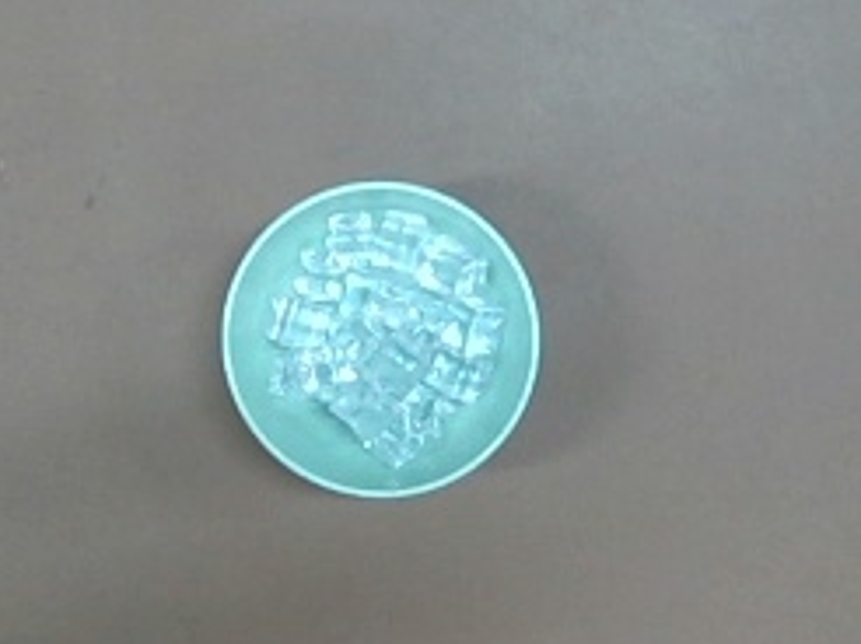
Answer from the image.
1. I'm curious, which is larger in real life, the bowl @ (246, 390) or the ice?
The bowl.
2. From the camera's view, to reach the bowl @ (246, 390), which way must the ice travel horizontally?
Left.
